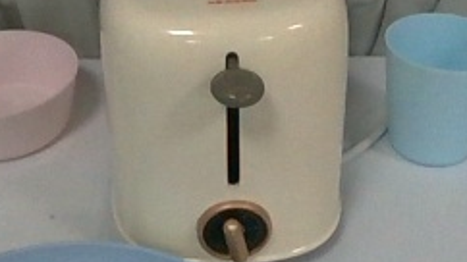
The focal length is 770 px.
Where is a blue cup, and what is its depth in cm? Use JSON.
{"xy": [421, 97], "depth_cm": 47.9}
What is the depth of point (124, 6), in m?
0.375
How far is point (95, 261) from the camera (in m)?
0.417
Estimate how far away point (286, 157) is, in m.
0.387
